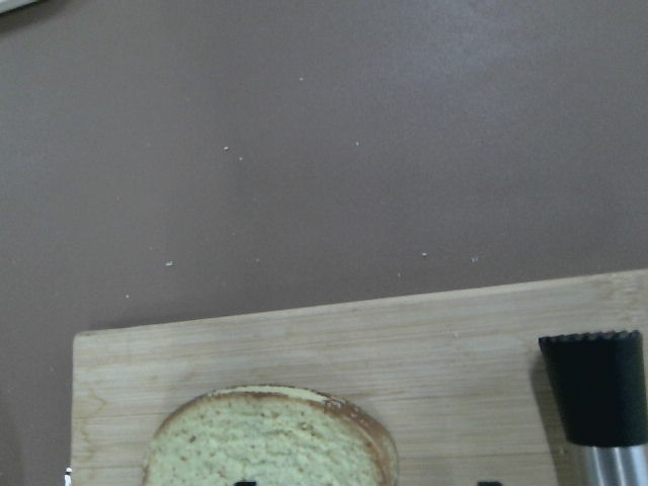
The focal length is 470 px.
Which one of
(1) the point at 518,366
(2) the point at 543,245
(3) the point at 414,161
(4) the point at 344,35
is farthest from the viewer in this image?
(4) the point at 344,35

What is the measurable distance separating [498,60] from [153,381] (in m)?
0.23

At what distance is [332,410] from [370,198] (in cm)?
10.2

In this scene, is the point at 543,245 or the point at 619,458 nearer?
the point at 619,458

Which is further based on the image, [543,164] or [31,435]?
[31,435]

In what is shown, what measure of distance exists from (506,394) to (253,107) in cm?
18.8

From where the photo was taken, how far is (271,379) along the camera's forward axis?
0.668ft

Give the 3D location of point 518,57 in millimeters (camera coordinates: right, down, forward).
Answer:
(94, -90, 227)

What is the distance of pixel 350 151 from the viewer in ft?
0.78

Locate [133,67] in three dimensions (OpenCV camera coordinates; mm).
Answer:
(-116, -105, 282)

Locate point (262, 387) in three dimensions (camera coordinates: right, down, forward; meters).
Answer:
(-0.025, 0.059, 0.189)

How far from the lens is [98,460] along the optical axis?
0.707 ft

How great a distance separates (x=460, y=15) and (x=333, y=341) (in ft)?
0.58

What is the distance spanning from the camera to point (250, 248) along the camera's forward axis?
0.787 ft

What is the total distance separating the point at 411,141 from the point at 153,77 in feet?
0.52

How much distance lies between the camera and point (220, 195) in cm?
25.1

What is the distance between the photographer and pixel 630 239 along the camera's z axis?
0.653 ft

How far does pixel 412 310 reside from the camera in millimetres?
196

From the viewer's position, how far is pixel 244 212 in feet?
0.80

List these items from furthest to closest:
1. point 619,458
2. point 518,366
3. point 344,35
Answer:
1. point 344,35
2. point 518,366
3. point 619,458

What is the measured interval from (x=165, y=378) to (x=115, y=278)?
7.0cm

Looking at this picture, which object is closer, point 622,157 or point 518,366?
point 518,366

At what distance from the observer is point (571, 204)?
0.682ft
